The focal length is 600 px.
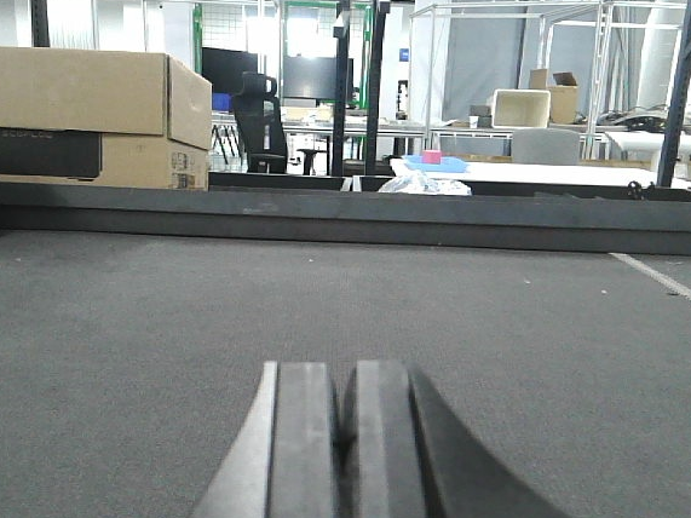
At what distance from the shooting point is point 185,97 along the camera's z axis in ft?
3.30

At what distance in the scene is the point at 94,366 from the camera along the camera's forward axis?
1.680 feet

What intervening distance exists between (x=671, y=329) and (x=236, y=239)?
0.61 m

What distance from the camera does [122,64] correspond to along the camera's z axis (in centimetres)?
91.7

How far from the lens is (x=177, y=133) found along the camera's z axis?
97.6cm

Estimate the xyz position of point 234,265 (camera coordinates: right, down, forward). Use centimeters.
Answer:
(-15.1, 0.9, 81.1)

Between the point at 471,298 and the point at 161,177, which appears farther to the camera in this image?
the point at 161,177

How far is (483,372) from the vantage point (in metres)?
0.53

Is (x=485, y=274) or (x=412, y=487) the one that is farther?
(x=485, y=274)

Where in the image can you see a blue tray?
[451,167]

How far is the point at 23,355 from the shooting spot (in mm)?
528

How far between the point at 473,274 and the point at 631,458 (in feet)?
1.33

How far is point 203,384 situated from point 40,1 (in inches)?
71.74

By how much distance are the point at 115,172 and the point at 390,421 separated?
95.2 cm

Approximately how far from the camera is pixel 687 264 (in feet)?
2.93

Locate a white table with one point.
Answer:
(535, 174)

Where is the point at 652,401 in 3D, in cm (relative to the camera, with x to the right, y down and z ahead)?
(24.7, 11.4, 49.2)

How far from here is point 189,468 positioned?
0.38m

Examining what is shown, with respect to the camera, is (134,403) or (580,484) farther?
(134,403)
